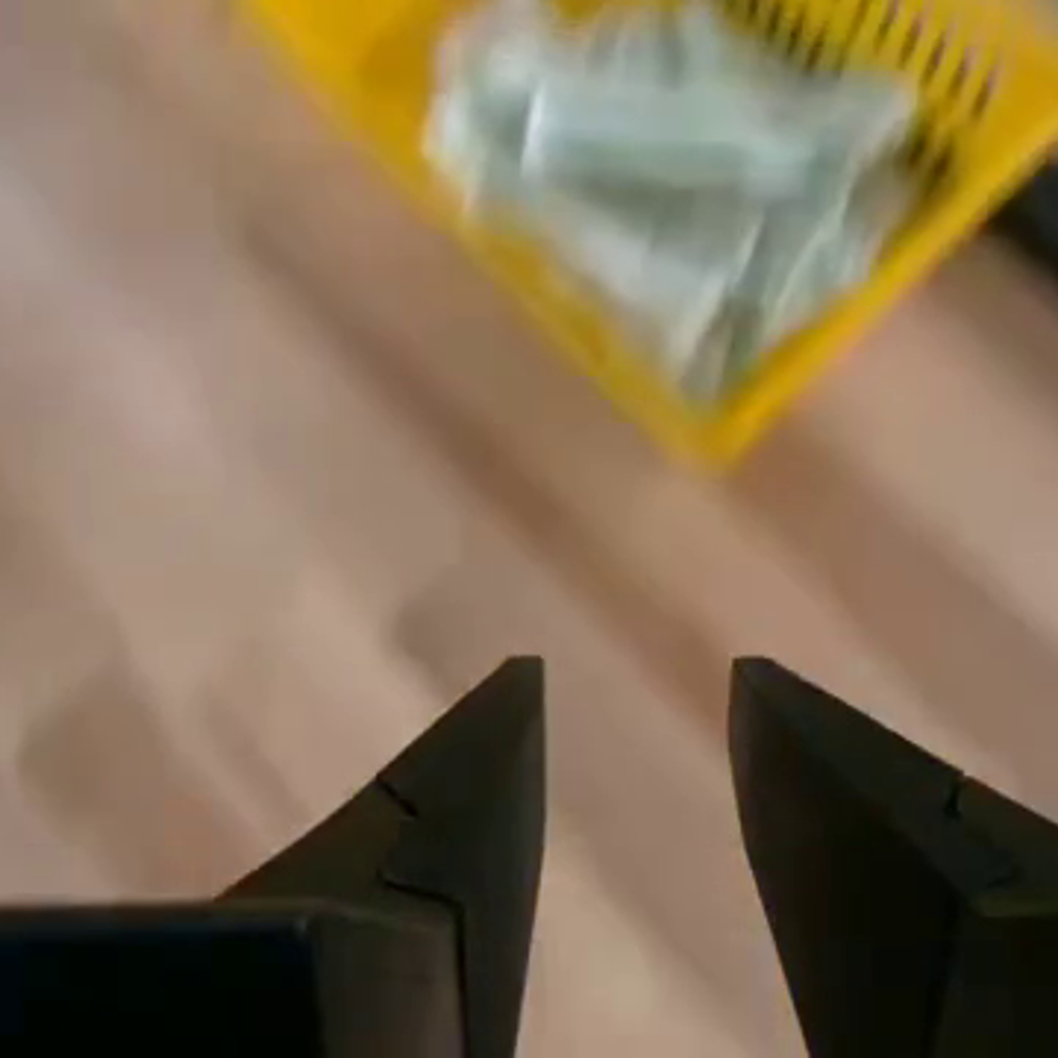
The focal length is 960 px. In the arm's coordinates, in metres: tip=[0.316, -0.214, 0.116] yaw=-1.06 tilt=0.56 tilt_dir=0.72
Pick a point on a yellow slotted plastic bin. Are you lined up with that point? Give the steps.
Yellow slotted plastic bin: at (780, 177)
Spot straight below the gripper: (669, 704)
Error right in the image ≈ 0.027 m
Error up in the image ≈ 0.114 m
Image right, in the arm's axes = (cos(yaw), sin(yaw)) = (cos(-1.06), sin(-1.06)) = (0.489, -0.872)
Image up, in the arm's axes = (-sin(yaw), cos(yaw)) = (0.872, 0.489)
Move = error right · image right + error up · image up = 0.027 · (0.489, -0.872) + 0.114 · (0.872, 0.489) = (0.113, 0.032) m
New position = tip + move = (0.316, -0.214) + (0.113, 0.032) = (0.429, -0.182) m
Distance to move = √(0.113² + 0.032²) = 0.117 m
Lined up (within 0.02 m)? 0.117 ≥ 0.02, so no
